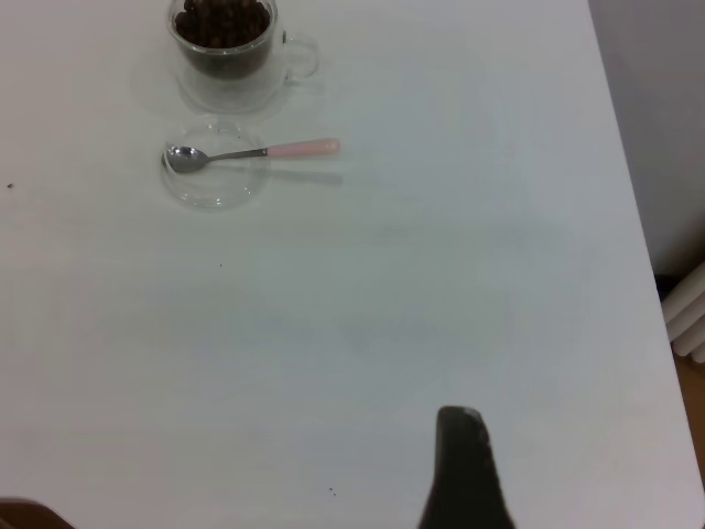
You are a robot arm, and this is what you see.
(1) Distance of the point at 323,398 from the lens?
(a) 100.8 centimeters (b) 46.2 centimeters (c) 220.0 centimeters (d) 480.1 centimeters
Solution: b
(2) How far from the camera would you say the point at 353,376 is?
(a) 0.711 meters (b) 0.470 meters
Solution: b
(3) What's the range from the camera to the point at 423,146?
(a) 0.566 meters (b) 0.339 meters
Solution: a
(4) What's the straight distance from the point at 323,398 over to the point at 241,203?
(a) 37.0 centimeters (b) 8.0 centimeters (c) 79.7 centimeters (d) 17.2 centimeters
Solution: d
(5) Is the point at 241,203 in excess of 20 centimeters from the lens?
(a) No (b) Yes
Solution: b
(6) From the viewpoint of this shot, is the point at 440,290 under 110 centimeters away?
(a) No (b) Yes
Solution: b
